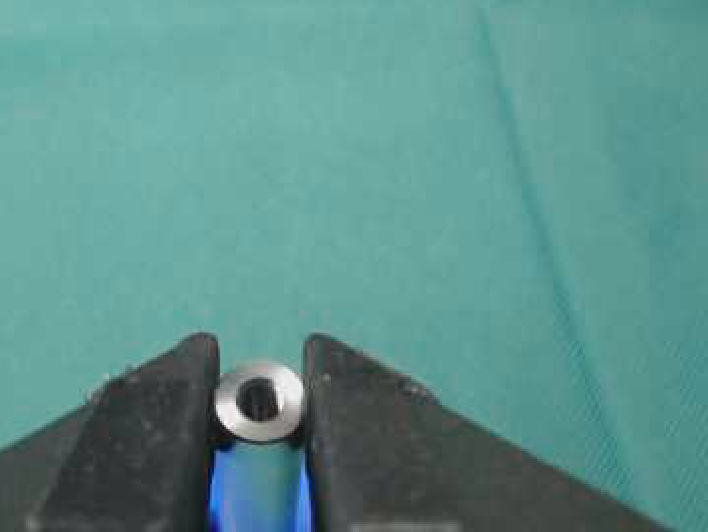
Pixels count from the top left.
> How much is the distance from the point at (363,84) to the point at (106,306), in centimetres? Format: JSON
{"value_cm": 8.7}
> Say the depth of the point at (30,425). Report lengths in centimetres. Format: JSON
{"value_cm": 25.6}
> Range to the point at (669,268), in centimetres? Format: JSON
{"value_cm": 29.1}
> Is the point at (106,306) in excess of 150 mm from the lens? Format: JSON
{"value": true}
